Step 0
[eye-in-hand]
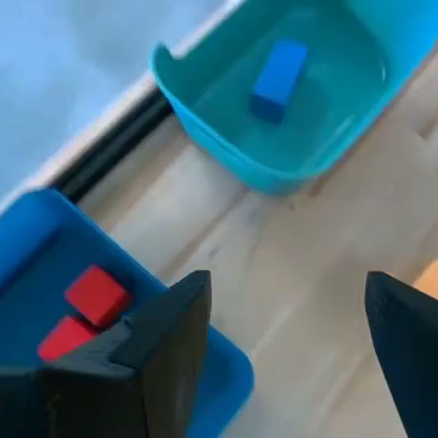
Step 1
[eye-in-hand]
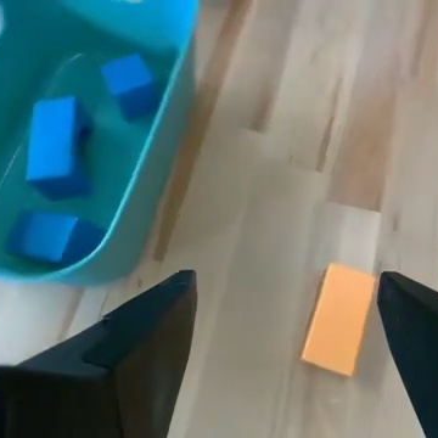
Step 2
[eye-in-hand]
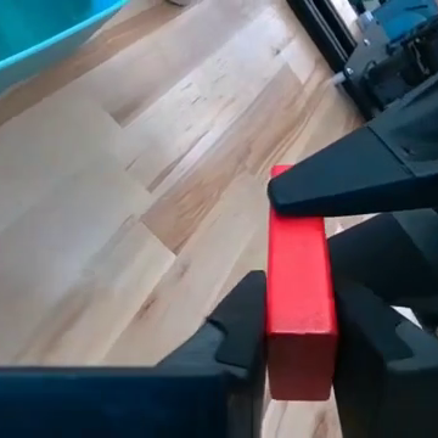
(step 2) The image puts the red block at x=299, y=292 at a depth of 8.4 cm.
